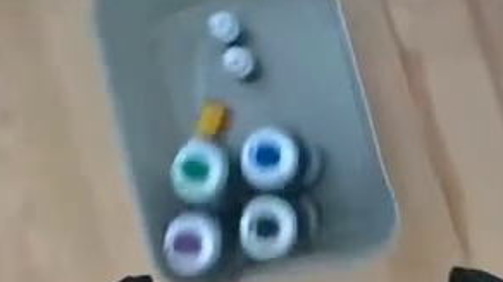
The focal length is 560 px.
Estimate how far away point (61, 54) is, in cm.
40.6
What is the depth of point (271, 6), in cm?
36.7
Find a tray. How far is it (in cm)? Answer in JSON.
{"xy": [338, 62], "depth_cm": 35.7}
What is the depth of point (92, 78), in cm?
40.0
